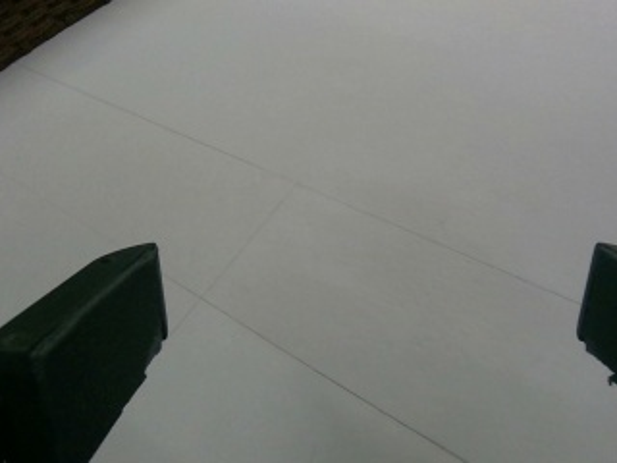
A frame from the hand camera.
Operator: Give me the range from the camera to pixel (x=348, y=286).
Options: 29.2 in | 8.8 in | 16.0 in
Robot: 8.8 in
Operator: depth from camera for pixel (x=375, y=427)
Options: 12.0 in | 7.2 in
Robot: 7.2 in
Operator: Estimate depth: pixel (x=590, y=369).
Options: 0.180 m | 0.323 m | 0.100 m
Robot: 0.180 m
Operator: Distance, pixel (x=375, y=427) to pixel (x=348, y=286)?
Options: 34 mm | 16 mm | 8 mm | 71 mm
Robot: 71 mm
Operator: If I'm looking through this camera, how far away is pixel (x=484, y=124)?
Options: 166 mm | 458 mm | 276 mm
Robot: 276 mm
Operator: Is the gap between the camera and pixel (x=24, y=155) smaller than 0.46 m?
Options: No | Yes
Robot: Yes
